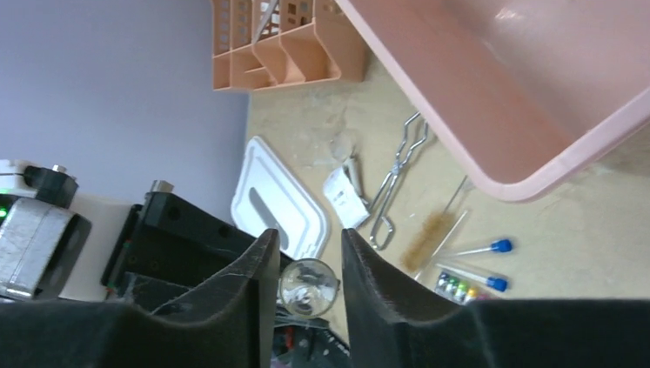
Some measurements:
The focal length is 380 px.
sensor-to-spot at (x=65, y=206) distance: 7.0 inches
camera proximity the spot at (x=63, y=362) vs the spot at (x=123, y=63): the spot at (x=63, y=362)
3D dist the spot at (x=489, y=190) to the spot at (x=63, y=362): 10.0 inches
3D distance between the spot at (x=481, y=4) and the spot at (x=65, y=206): 16.1 inches
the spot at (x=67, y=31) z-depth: 24.3 inches
